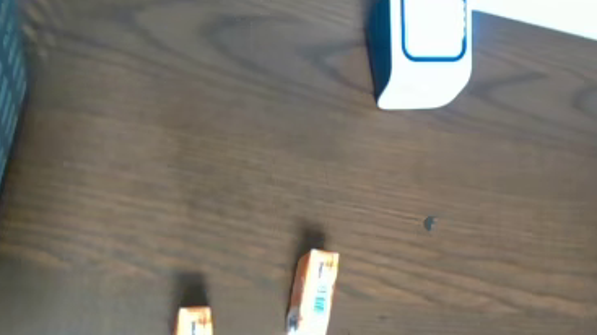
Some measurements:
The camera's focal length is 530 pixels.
Input: Give me the range from the camera to pixel column 282, row 207. Measure in mm. A rough figure will do. Format: JSON
Output: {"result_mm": 511}
Input: I need to know: is pixel column 360, row 194 nearer the camera than pixel column 87, row 311 is? Format: JSON
Output: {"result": false}
Input: Please compute the straight-line distance between pixel column 360, row 194 and pixel column 87, row 311. Measure in mm. A rough figure will do. Format: JSON
Output: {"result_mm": 281}
Input: the depth at pixel column 366, row 77, in mm? A rough figure will do. Format: JSON
Output: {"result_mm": 583}
